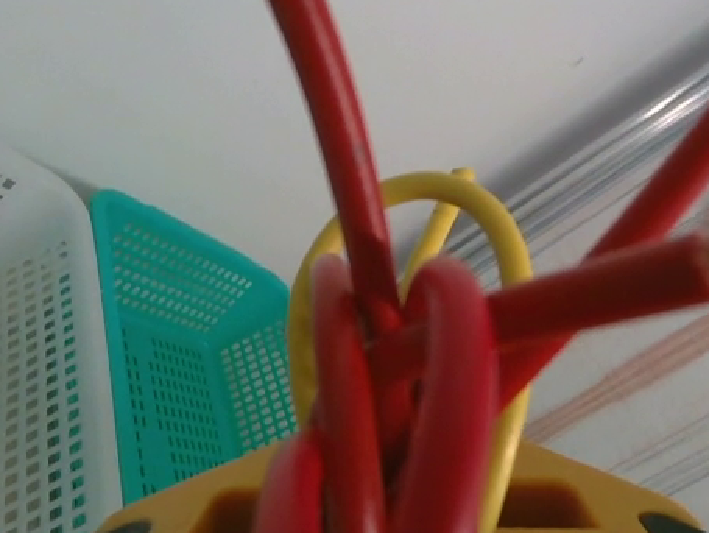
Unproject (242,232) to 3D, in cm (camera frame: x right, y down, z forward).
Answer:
(-13.8, -4.2, 75.6)

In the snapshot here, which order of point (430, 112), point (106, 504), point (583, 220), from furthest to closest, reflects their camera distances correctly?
1. point (583, 220)
2. point (430, 112)
3. point (106, 504)

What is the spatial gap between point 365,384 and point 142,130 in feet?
1.898

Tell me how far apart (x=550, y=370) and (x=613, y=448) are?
11.0cm

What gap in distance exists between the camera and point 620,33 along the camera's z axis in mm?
703

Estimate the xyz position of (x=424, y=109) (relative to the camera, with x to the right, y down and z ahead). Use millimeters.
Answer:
(81, -181, 689)

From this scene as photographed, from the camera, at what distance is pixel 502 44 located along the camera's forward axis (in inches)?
25.63

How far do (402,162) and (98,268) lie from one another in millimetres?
412

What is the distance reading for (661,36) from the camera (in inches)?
28.76

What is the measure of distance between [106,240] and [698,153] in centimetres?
46.1

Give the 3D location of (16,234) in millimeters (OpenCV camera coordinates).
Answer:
(-249, -24, 456)

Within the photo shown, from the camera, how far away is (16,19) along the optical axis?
470 mm

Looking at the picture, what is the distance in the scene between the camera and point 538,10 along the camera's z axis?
2.066ft

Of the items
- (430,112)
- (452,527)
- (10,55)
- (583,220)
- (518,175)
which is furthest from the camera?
(518,175)

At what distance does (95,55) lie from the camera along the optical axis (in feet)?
1.689

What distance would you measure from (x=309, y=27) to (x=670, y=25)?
82.3 cm

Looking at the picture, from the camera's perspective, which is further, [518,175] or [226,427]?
[518,175]

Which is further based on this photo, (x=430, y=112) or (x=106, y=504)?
(x=430, y=112)

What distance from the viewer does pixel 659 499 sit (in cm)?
6.7

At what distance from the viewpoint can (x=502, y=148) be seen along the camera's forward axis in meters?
0.799

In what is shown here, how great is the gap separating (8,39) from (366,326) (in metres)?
0.530

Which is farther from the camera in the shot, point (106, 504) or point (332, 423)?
point (106, 504)

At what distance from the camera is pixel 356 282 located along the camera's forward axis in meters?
0.071
